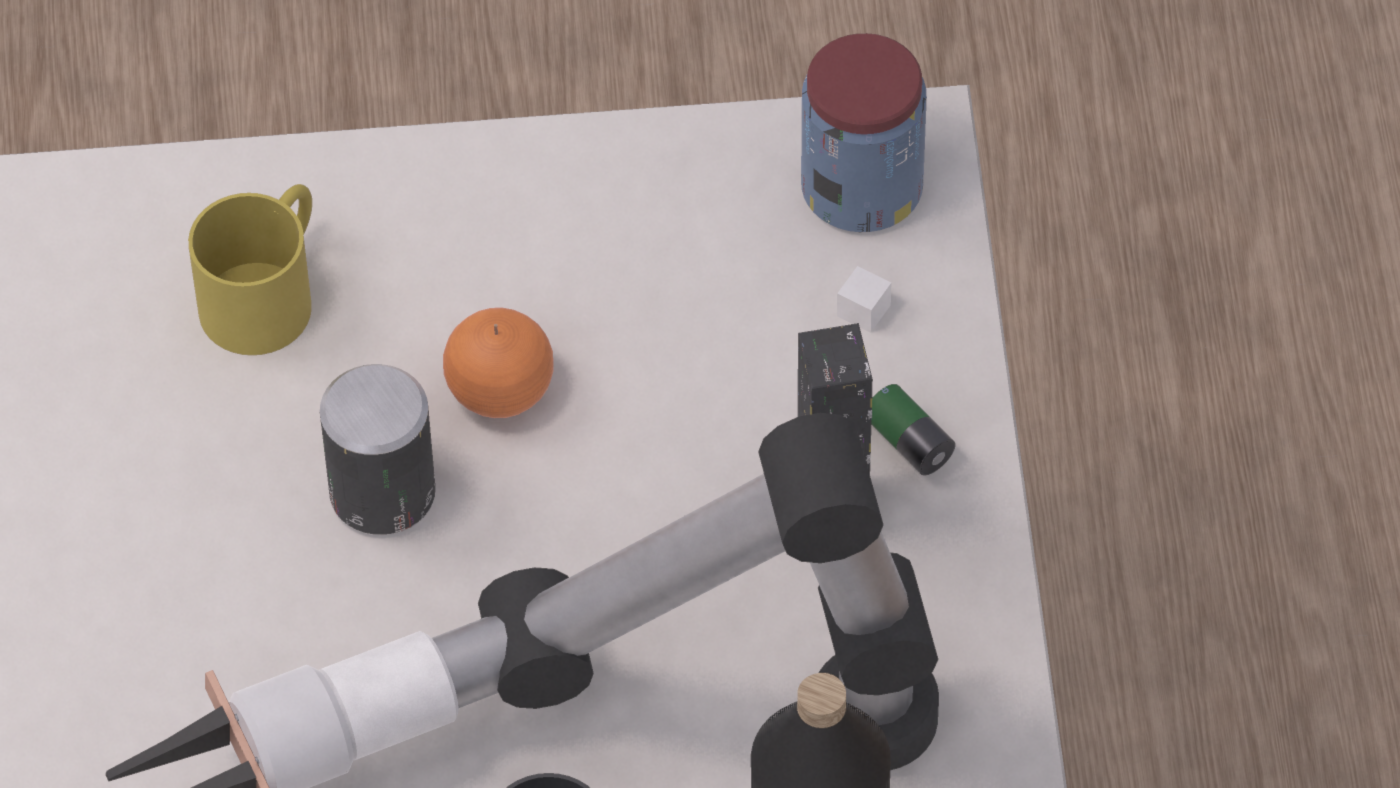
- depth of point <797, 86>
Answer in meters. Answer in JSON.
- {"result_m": 5.03}
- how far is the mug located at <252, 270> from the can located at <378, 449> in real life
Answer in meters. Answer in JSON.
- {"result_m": 0.27}
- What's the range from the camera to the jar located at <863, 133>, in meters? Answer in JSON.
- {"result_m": 3.91}
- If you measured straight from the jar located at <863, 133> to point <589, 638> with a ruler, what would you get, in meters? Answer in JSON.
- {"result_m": 0.45}
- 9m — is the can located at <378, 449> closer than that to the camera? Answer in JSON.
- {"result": true}
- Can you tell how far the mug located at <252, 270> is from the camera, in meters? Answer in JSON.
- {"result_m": 3.99}
